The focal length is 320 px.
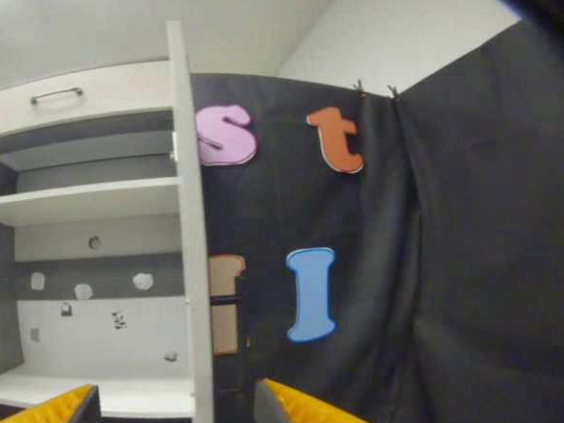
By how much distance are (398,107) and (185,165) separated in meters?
1.237

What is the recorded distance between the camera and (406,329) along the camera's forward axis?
1045 millimetres

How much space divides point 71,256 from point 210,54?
2.239 m

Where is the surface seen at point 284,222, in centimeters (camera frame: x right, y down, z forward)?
(0.9, 3.7, 94.0)

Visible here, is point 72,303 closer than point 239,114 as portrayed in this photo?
Yes

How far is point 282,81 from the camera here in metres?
1.065

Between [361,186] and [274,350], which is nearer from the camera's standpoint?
[274,350]

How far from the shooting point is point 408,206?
112.1 cm

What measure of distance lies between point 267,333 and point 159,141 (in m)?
0.686

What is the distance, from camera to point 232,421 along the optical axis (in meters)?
0.775

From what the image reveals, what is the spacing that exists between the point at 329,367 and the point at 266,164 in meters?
0.778

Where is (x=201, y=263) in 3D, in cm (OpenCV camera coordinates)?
(-6.2, 4.6, 22.8)

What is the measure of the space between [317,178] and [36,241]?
87.4 centimetres

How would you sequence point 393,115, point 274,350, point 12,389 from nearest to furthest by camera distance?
point 12,389 → point 274,350 → point 393,115

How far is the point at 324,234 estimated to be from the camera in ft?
3.226

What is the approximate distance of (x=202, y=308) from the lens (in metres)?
0.220

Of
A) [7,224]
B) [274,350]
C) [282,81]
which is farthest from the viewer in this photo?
[282,81]

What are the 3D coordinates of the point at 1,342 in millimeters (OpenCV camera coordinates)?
(-644, 343, 433)

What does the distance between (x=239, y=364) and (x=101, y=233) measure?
603 mm

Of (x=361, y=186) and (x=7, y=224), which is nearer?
(x=7, y=224)

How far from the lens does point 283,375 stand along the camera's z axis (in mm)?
867

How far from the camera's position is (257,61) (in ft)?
7.927

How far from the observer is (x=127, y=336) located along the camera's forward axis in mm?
644
